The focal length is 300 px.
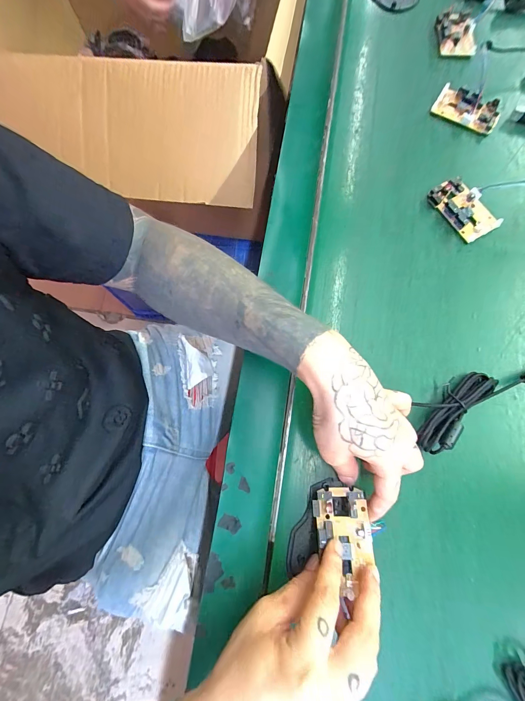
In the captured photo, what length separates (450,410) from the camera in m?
0.28

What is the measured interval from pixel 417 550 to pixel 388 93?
0.56 metres

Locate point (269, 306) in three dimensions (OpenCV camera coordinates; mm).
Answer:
(6, -35, 240)

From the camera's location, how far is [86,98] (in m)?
0.46

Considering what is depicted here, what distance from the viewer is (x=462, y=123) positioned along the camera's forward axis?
0.39 meters

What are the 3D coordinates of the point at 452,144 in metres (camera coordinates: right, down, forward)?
(0.246, -0.266, 0.388)

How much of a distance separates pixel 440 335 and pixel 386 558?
0.22m

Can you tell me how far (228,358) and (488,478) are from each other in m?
0.36

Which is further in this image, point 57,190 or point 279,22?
point 279,22

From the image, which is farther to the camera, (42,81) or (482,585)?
(42,81)

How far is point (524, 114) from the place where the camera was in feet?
1.27

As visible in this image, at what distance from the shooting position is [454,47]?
16.63 inches

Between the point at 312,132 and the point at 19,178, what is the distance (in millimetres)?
341

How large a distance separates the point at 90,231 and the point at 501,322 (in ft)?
1.33

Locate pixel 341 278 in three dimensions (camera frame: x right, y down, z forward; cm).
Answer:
(8.7, -8.0, 33.4)

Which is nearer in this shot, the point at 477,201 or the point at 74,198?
the point at 74,198

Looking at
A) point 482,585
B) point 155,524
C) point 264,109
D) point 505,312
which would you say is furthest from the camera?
point 264,109

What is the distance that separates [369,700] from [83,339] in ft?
1.41

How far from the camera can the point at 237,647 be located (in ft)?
0.65

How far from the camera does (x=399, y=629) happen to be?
257mm

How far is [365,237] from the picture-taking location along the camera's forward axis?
34.3 centimetres

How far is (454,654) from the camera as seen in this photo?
0.25 m

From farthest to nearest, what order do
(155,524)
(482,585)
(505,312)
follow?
(155,524)
(505,312)
(482,585)
